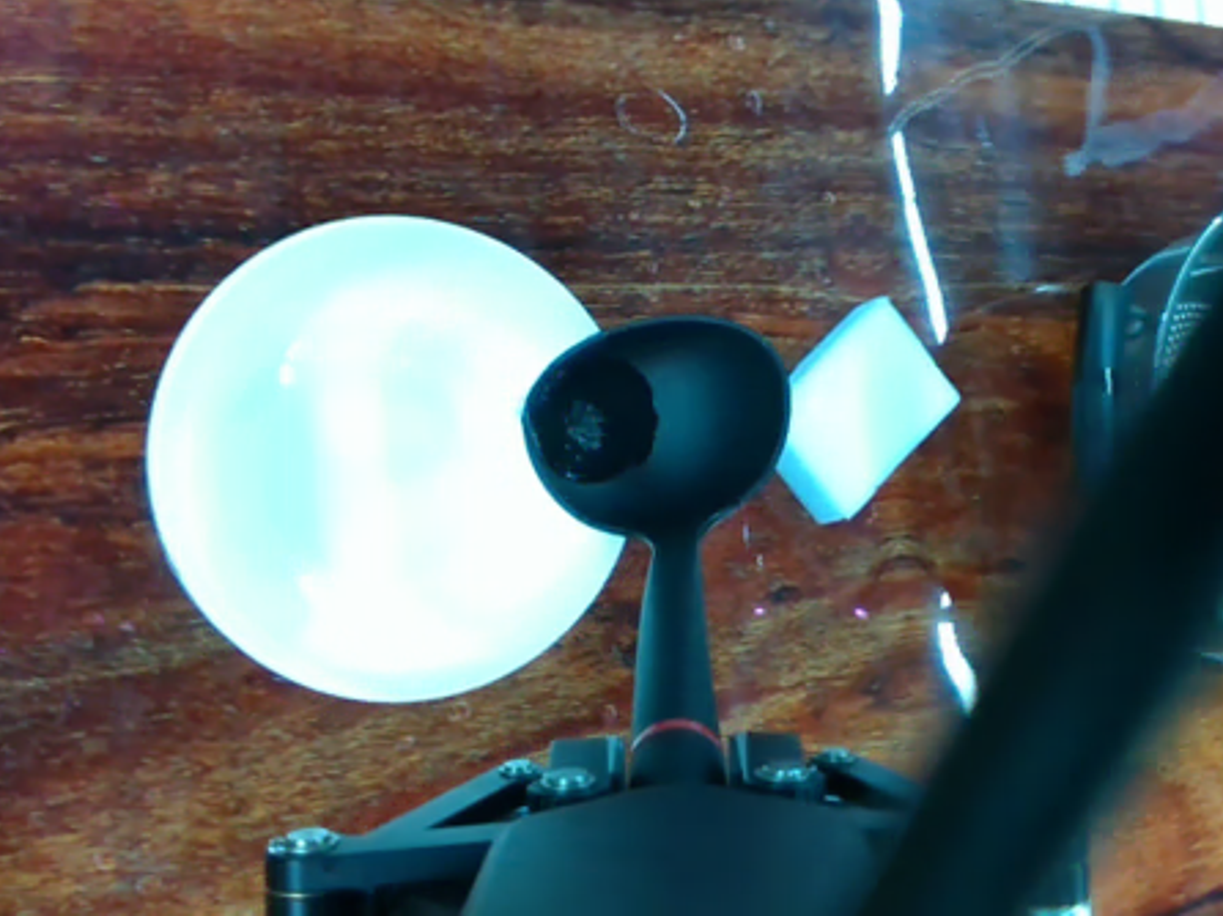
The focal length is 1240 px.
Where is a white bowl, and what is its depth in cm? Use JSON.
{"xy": [385, 560], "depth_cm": 53.0}
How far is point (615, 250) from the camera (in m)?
0.608
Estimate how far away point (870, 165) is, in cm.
68.7
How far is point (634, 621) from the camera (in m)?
0.587
